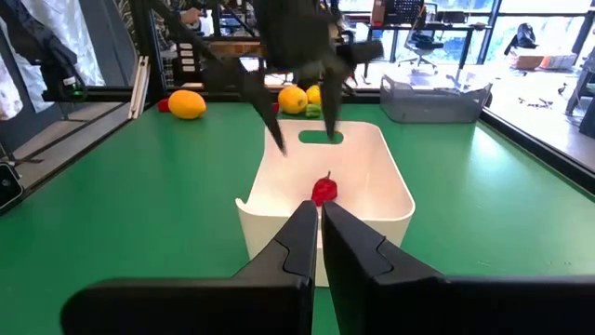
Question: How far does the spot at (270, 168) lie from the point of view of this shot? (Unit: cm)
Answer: It's about 36.6 centimetres away.

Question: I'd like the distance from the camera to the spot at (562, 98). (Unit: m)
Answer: Estimated at 2.789 metres.

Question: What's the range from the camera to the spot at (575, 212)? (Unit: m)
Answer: That's 0.358 metres.

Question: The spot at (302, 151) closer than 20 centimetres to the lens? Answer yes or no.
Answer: no

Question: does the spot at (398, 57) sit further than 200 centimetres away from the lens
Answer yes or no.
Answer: yes

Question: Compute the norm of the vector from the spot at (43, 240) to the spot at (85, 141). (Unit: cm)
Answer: Somewhere around 26.6 centimetres.

